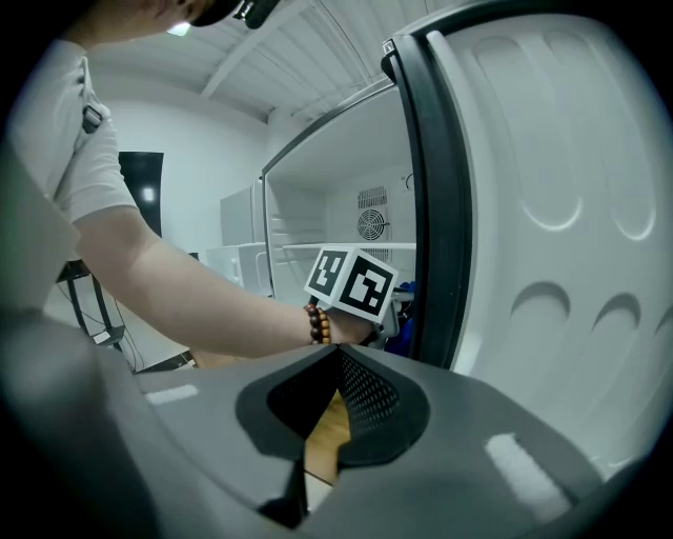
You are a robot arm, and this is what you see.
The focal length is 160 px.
**So how much further back is point column 345, row 218 than point column 358, row 145, then?**
219 mm

